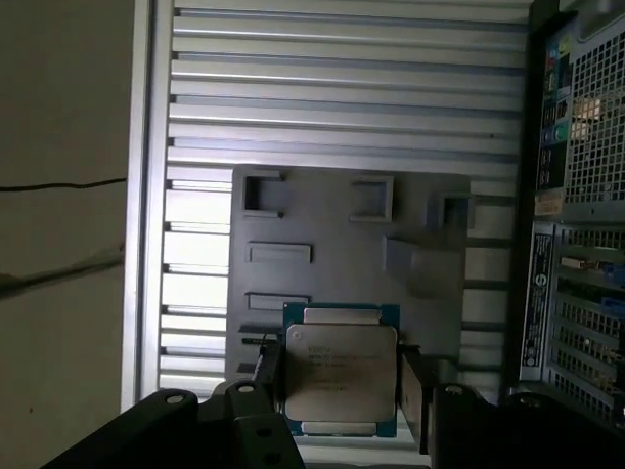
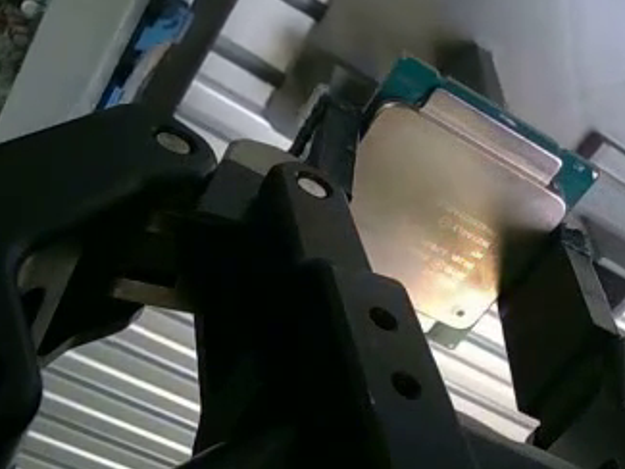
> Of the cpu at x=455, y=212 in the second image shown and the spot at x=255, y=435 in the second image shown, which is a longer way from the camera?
The cpu at x=455, y=212 in the second image shown
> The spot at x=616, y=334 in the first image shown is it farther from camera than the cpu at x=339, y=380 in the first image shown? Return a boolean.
True
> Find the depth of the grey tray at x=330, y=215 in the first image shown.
~371 millimeters
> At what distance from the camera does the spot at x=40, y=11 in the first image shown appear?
~1189 millimeters
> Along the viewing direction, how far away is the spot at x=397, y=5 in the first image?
~369 millimeters
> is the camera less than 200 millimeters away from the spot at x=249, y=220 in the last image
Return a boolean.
True
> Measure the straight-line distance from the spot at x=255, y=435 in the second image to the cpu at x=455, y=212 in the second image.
~72 millimeters
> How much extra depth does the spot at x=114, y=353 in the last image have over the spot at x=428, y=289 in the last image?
~329 millimeters
